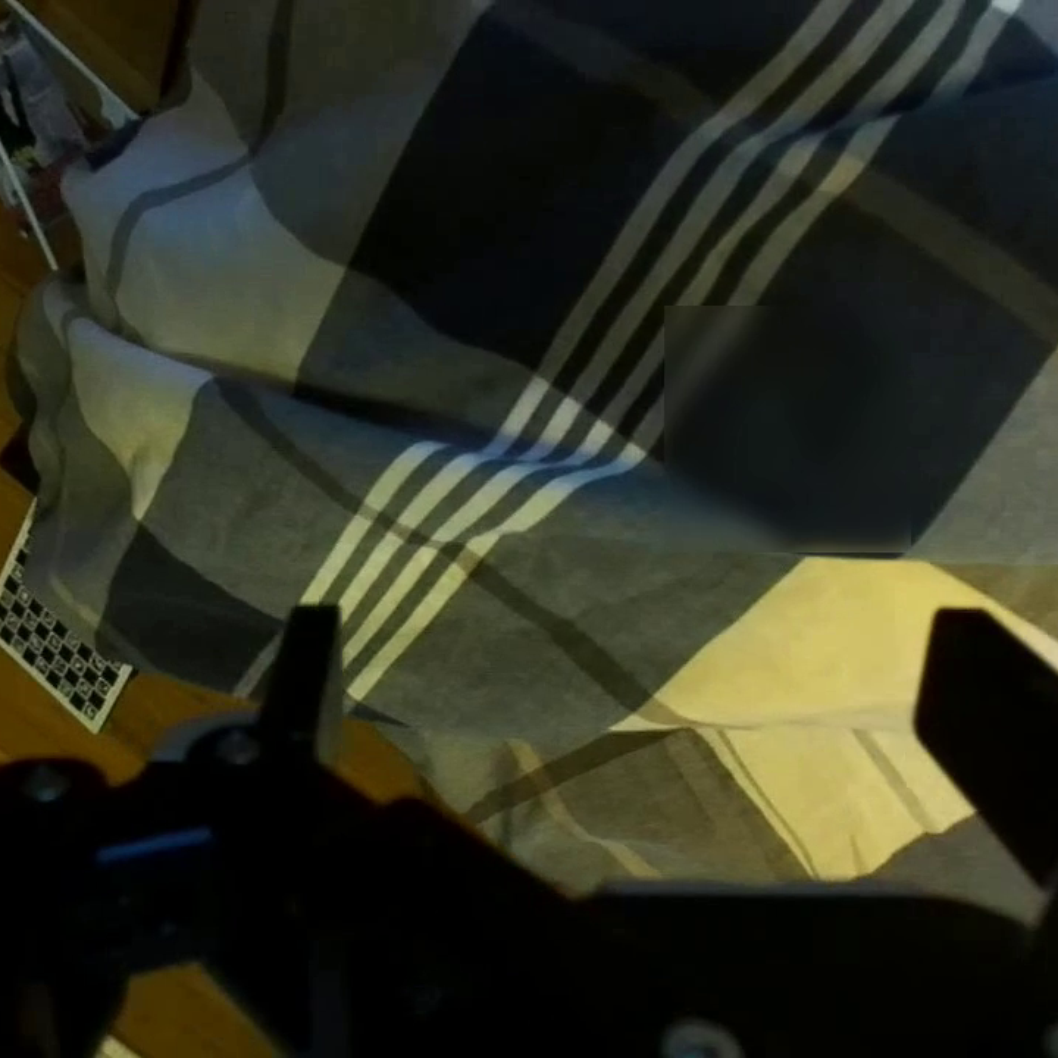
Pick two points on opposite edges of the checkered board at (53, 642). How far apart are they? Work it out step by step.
True size ≈ 21.4 cm
Edge pixels: (5, 566), (102, 721)
Apparent size = sqrt((102 - 5)^2 + (721 - 566)^2) = 183 px
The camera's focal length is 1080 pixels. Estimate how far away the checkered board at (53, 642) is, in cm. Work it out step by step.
Distance = focal length * true size / apparent size = 1080 * 21.4 / 183 = 126.3 cm
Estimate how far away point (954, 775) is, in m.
0.150
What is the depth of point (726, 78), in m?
0.261
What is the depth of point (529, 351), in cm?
27.7
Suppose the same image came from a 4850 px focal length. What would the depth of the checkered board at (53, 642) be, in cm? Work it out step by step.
Distance = focal length * true size / apparent size = 4850 * 21.4 / 183 = 567.2 cm
